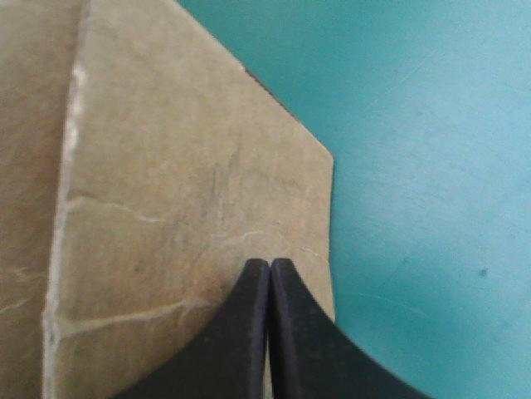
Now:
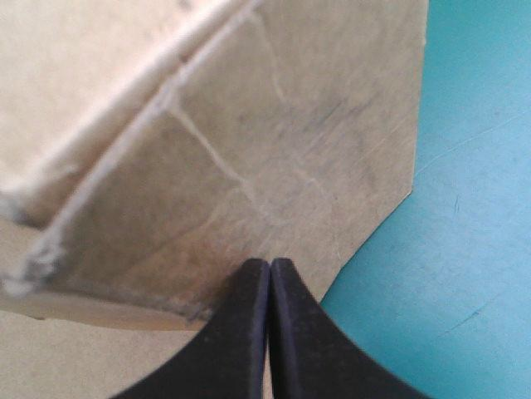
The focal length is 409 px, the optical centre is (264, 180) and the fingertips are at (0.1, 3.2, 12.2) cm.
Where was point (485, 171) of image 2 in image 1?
[393, 129]
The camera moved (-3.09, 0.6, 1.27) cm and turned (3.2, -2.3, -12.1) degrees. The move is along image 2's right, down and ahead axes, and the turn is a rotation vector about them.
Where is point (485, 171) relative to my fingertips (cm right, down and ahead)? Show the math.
In image 1: (393, 129)
Lens distortion: small
Corrected for the turn = (393, 129) rotated by (-3.2, 2.3, 12.1) degrees = (416, 181)
Shift in x = 416 - 485 = -69 px
Pixels from centre = 416 - 264 = 152 px
Depth = (focal length * move right - pixels from centre * move ahead) / shift = (409 * (-3.09) - 152 * 1.27) / (-69) = (-1263.81 - 193.04) / (-69) = -1456.85 / (-69) = 21.1 cm
Right of the camera ~ 11.3 cm
Down from the camera ~ -0.4 cm
From the fingertips = (right, down, depth) - fingertips = (11.3, -0.4, 21.1) - (0.1, 3.2, 12.2) = (11.2, -3.6, 8.9) cm
Between the fingers? no
